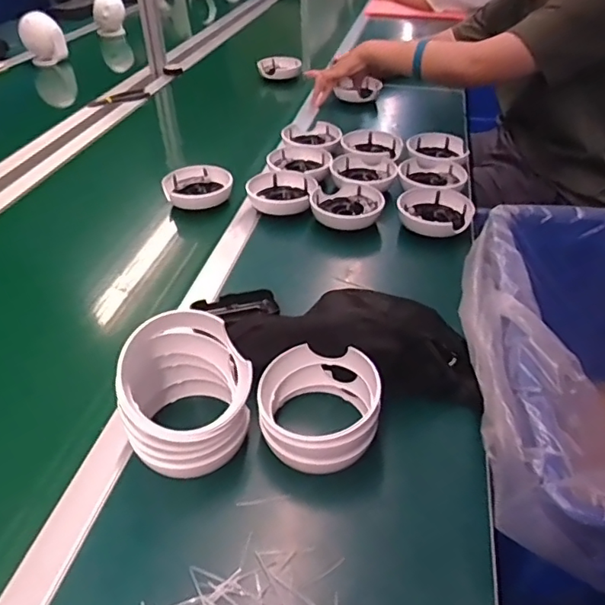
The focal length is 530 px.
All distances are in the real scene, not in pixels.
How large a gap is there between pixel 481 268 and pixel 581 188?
3.423 feet

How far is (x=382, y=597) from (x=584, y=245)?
502 millimetres

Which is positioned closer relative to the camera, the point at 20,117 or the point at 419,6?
the point at 20,117

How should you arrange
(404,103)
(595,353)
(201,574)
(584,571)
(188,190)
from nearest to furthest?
1. (584,571)
2. (201,574)
3. (595,353)
4. (188,190)
5. (404,103)

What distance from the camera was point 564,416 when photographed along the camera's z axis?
0.441 meters

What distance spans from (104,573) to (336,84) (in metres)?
1.232

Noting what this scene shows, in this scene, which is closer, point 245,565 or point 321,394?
point 245,565

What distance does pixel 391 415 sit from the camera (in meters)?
0.540

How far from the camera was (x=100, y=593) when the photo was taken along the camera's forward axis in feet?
1.396

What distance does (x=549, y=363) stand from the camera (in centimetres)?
45.8

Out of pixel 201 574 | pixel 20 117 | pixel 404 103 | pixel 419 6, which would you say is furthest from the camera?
pixel 419 6

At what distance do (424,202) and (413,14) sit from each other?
5.456 ft

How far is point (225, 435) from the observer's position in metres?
0.498

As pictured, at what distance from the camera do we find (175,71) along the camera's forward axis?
156.0 cm

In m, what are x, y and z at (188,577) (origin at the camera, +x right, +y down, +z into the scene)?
(-0.094, 0.227, 0.438)

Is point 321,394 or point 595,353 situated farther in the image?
point 595,353

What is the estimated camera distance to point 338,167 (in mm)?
969

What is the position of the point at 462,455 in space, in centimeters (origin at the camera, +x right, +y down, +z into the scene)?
(16.3, 15.6, 54.0)

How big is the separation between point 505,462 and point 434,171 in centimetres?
69.1

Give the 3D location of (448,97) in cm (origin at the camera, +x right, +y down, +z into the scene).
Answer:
(34.2, -48.1, 124.3)

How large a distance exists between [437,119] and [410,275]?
665 mm

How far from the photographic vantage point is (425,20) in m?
2.287

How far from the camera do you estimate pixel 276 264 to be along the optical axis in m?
0.882
